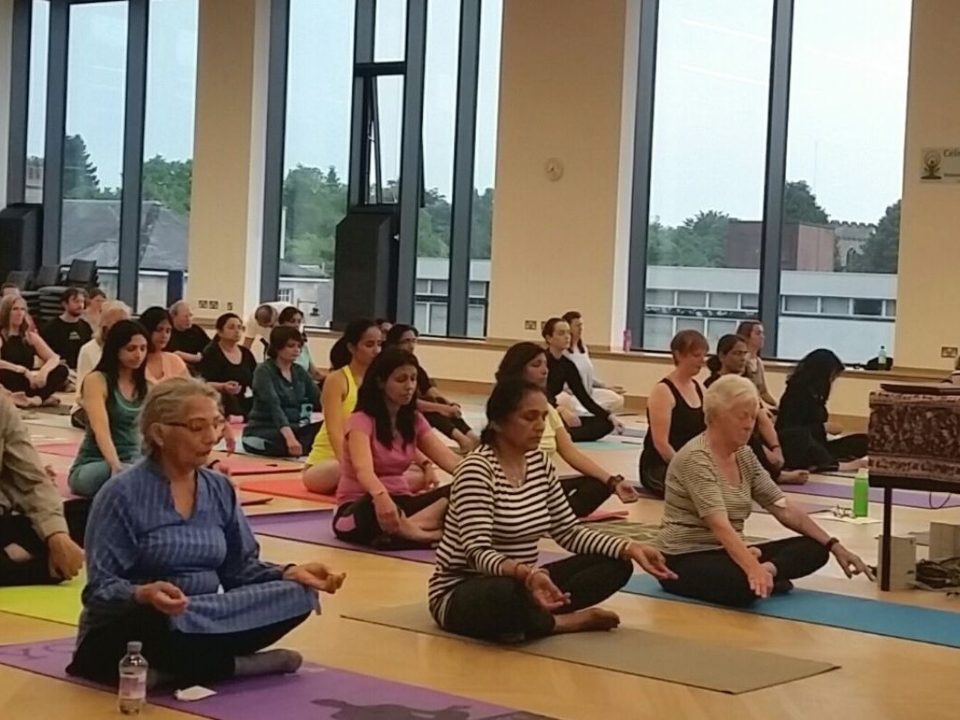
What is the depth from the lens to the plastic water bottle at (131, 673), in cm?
386.1
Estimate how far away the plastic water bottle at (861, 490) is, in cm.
786.3
